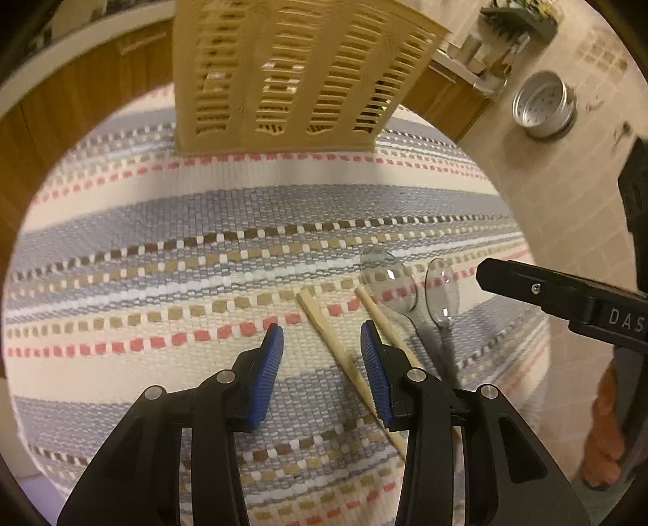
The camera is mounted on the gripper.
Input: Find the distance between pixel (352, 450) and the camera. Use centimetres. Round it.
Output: 11
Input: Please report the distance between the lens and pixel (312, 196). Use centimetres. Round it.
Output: 17
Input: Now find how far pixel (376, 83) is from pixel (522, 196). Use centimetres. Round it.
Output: 70
